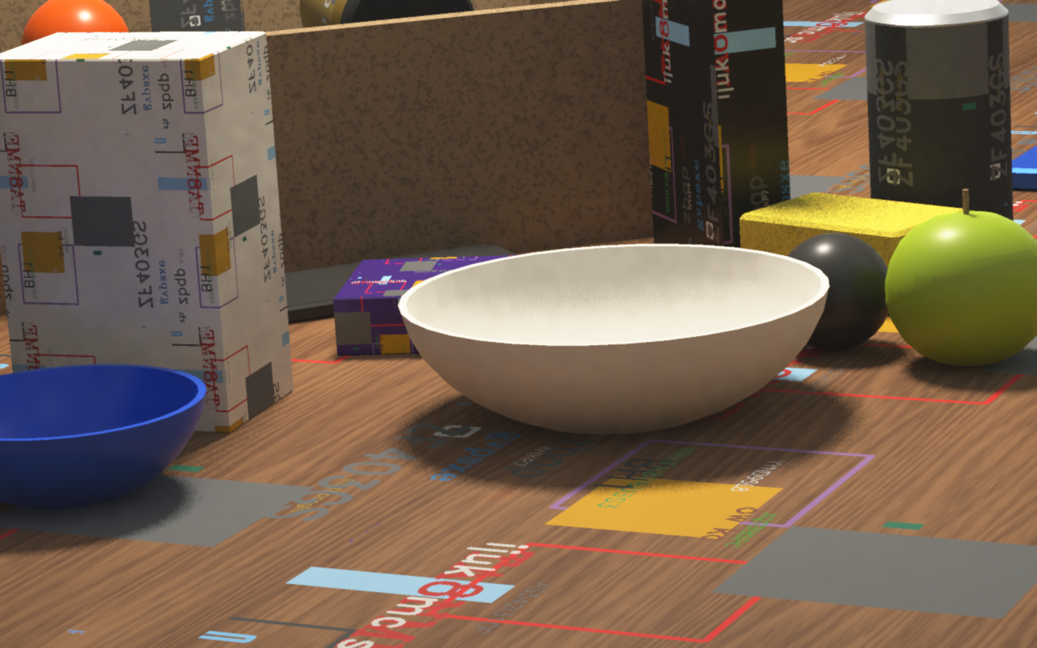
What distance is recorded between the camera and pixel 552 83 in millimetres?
1640

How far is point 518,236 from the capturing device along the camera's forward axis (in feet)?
5.421

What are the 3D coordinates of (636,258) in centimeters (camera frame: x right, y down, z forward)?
(5.0, -2.8, 142.9)

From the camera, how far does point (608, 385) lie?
127.6 cm

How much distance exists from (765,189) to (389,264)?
18.1 cm

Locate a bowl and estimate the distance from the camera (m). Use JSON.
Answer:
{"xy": [613, 313], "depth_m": 1.423}

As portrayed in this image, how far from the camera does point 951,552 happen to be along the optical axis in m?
1.153

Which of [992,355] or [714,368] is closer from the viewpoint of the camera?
[714,368]

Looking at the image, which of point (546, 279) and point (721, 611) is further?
point (546, 279)

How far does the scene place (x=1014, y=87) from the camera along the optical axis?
2.023 meters

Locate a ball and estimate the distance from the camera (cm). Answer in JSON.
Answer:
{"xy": [847, 290], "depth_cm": 140.4}

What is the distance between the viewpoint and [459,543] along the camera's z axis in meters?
1.196

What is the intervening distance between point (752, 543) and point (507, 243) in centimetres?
49.7

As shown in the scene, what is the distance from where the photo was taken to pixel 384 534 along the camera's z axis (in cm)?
121.2

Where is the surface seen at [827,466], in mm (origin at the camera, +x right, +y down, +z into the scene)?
(116, 54, 1264)

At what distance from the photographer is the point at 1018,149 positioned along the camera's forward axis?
183.5cm

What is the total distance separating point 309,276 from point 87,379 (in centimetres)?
27.4

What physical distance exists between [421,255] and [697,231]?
13.7 centimetres

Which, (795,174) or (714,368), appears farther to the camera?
(795,174)
